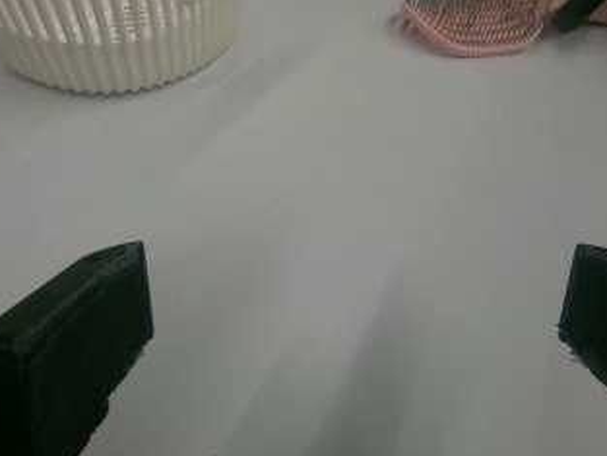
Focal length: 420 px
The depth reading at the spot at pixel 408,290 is 0.177 metres.
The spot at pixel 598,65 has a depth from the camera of 0.328 metres.
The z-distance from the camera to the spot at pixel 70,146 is 0.209 metres.
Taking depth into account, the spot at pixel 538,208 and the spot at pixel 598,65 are 0.199 metres apart.
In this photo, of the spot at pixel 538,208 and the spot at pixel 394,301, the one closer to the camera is the spot at pixel 394,301.
